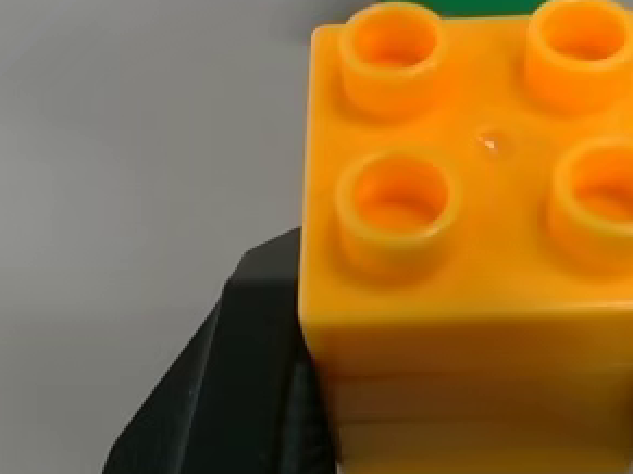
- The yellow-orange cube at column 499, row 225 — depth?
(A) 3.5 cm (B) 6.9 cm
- B
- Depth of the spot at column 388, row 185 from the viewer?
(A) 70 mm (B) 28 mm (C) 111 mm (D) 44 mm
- A
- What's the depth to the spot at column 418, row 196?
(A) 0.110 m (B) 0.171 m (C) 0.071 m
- C
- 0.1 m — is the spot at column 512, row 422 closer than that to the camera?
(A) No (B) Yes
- B
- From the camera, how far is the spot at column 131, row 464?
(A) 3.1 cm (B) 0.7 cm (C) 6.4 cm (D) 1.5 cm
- C
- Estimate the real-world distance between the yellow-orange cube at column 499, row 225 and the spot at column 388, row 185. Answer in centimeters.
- 1.0 cm
